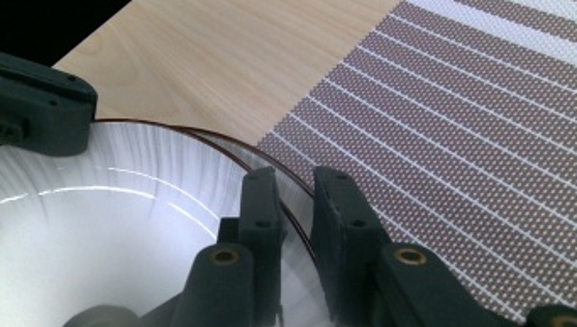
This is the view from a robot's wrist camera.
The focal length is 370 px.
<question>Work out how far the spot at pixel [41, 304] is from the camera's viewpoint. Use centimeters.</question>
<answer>15.3 centimeters.</answer>
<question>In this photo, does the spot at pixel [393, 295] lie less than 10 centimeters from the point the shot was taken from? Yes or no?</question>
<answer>Yes.</answer>
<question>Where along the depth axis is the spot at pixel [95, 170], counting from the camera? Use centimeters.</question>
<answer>14.4 centimeters.</answer>
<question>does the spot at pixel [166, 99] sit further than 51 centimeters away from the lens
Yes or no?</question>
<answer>No.</answer>
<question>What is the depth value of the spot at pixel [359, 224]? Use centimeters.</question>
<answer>7.6 centimeters.</answer>
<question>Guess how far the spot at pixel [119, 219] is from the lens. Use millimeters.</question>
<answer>154 millimeters.</answer>
